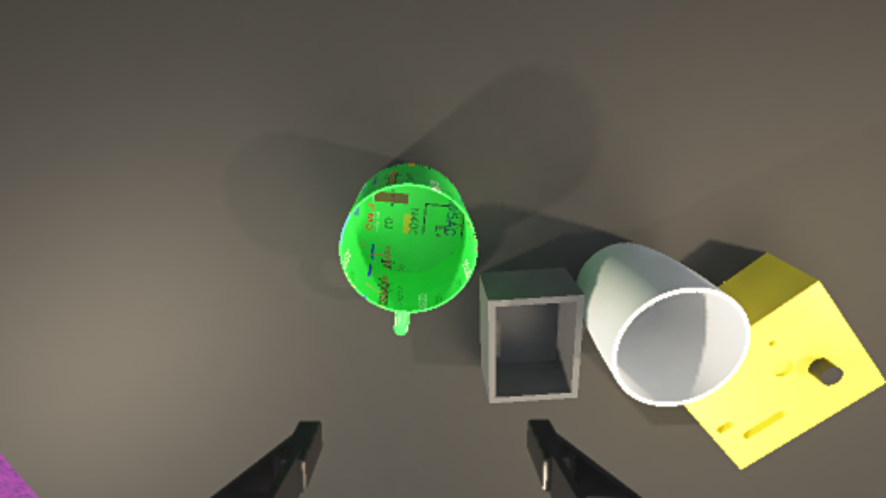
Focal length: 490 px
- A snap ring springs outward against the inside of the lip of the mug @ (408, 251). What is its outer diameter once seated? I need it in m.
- 0.085 metres.
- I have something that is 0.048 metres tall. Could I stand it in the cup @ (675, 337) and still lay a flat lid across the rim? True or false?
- True.
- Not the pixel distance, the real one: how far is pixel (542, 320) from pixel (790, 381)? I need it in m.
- 0.190 metres.
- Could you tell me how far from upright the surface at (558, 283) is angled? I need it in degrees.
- 0°.
